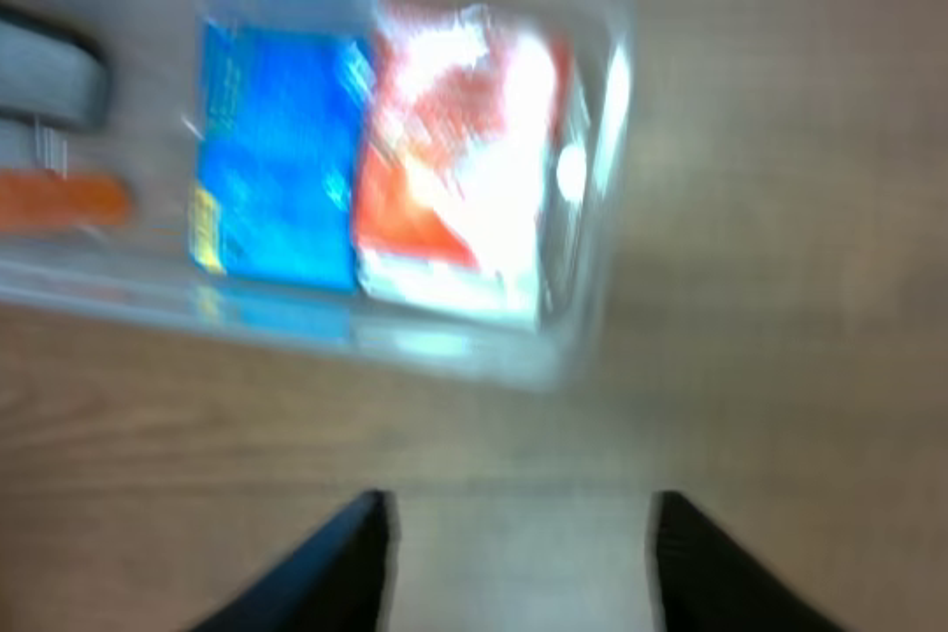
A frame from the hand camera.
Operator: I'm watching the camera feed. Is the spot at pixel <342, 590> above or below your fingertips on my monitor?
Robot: Below.
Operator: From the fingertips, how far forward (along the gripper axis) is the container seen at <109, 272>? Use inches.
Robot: 9.1 inches.
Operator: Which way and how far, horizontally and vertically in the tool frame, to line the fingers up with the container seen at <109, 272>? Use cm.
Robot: Left 23.3 centimeters, down 4.2 centimeters.
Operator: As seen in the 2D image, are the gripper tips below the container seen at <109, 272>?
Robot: Yes.
